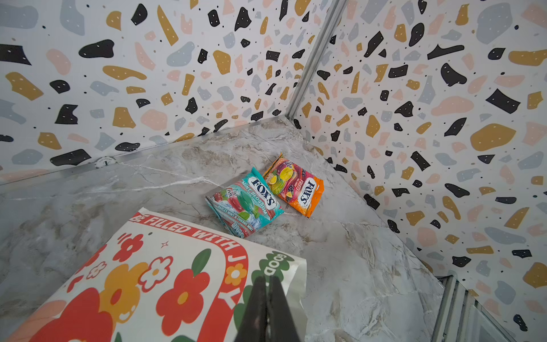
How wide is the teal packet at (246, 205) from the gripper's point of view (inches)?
About 5.5 inches across.
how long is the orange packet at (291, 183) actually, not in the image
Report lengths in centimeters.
My estimate is 16.1 centimeters.
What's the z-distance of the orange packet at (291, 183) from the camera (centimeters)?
Its depth is about 51.9 centimeters.
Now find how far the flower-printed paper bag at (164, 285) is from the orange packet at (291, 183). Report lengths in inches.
Straight line: 15.4 inches.
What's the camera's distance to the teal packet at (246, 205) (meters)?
Close to 0.431 meters.
